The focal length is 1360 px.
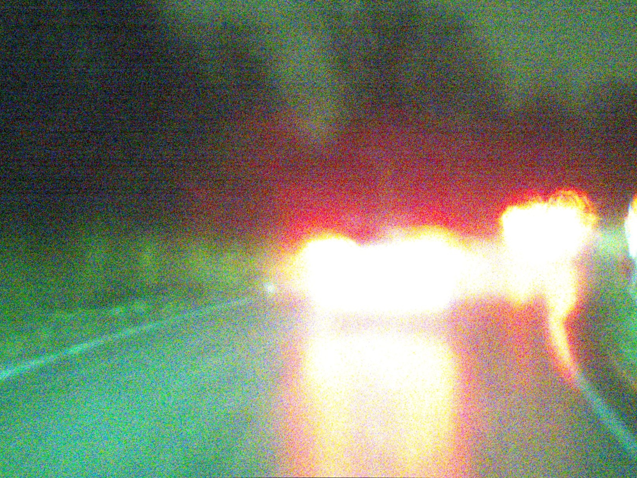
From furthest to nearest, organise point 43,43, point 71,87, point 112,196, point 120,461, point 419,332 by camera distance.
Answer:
1. point 112,196
2. point 71,87
3. point 43,43
4. point 419,332
5. point 120,461

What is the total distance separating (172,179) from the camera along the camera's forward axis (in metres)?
34.5

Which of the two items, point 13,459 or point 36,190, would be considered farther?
point 36,190

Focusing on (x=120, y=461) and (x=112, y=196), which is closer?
(x=120, y=461)

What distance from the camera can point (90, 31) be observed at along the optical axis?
2220cm

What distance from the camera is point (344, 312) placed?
16.4 meters

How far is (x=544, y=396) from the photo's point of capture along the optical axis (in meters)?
11.3

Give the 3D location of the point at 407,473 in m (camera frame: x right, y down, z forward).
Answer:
(0.52, 1.35, 7.93)

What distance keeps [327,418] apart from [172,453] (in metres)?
1.71

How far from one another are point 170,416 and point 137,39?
608 inches

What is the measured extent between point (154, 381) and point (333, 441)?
10.3 feet

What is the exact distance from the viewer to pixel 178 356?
13663 millimetres

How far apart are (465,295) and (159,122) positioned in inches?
644

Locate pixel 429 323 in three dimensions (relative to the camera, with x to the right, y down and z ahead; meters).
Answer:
(1.33, 1.00, 16.30)

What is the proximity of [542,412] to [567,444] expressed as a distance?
143cm

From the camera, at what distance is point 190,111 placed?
32.1 m

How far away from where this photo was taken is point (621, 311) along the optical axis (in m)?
18.6

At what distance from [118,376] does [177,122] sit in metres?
20.1

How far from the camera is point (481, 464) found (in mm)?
8337

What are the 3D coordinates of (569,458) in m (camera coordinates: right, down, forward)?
(1.57, 1.37, 8.56)

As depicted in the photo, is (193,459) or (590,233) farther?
(590,233)

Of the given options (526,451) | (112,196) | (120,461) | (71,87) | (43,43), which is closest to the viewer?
(120,461)

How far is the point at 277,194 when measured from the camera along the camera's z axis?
41887 mm
